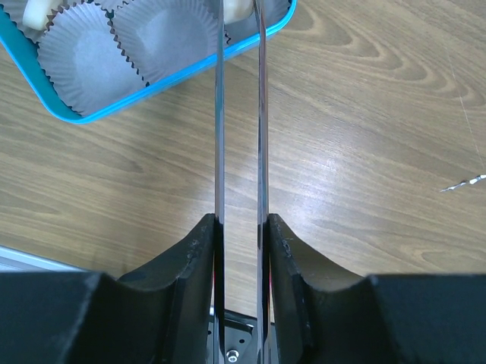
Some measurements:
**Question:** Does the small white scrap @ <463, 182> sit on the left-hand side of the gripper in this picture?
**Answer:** no

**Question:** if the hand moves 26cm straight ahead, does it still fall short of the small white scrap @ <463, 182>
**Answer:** no

